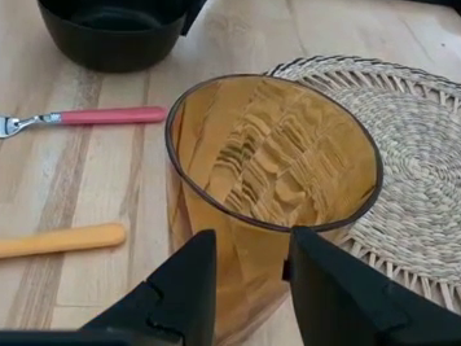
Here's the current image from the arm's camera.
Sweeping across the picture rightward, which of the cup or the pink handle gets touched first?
The pink handle.
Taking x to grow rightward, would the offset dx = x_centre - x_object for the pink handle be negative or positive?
Positive.
